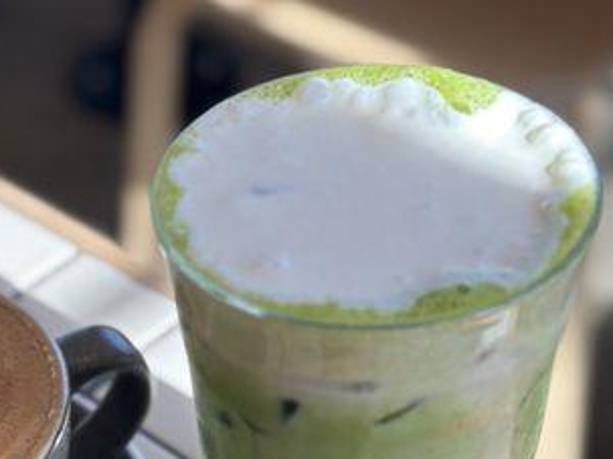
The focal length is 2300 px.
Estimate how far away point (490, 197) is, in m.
0.488
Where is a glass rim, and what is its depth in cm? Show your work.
Position in the image: (379, 326)
Edge pixels: (156, 233), (585, 245)
Size in the image = √((585 − 156)² + (245 − 233)²) = 429 px
Actual size ≈ 8.9 cm
Depth = focal length × actual size ÷ size in the image = 2300 × 8.9 ÷ 429 = 47.7 cm
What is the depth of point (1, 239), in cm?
71.5
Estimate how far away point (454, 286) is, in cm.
47.0
